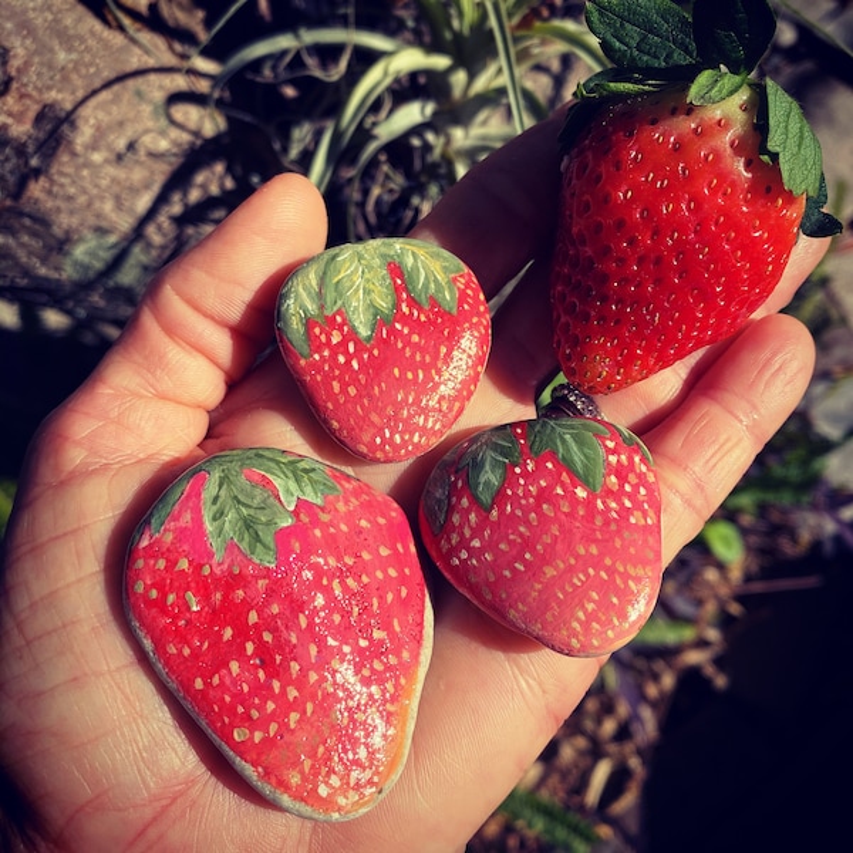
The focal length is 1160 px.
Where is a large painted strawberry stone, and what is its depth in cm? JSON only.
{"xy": [286, 624], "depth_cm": 17.9}
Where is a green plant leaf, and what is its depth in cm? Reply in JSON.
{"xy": [300, 44], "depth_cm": 23.9}
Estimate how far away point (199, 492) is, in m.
0.184
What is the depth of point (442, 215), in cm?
22.6
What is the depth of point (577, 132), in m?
0.199
